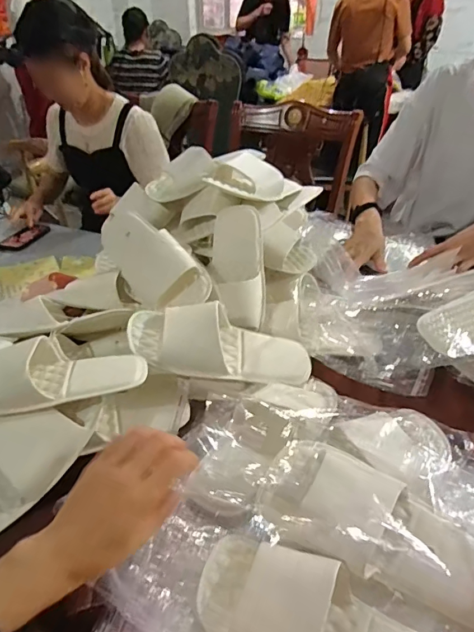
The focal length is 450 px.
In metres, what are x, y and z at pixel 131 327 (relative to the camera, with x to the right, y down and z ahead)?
(-0.147, 0.018, 0.610)

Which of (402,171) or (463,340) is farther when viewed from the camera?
(402,171)

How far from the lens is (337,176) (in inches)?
58.92

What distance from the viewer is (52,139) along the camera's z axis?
1442mm

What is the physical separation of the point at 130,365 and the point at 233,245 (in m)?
0.277

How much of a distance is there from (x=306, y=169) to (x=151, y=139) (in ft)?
1.768

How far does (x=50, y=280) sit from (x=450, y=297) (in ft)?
2.618

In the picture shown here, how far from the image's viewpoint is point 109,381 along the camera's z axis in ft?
1.710

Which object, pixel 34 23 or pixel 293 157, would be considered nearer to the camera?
pixel 34 23

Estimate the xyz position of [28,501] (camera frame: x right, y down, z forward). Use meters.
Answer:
(-0.227, 0.203, 0.460)

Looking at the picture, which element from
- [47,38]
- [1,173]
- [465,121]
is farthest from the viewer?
[1,173]

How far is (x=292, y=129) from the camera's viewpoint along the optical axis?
4.947 feet

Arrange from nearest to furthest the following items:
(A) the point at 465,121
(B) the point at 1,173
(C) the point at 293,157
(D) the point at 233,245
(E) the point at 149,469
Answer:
1. (E) the point at 149,469
2. (D) the point at 233,245
3. (A) the point at 465,121
4. (C) the point at 293,157
5. (B) the point at 1,173

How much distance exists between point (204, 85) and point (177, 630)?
2.438 meters

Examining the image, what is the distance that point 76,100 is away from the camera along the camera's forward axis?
1288mm

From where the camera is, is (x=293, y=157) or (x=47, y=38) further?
(x=293, y=157)

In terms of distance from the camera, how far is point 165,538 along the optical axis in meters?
0.425

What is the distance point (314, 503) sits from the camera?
0.398 m

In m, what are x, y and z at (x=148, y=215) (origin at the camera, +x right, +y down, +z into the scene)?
(-0.153, -0.167, 0.761)

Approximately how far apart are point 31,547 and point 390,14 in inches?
110.54

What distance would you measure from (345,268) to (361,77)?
2147mm

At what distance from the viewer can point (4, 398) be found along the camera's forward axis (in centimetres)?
49.6

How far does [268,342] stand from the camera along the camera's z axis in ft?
2.147
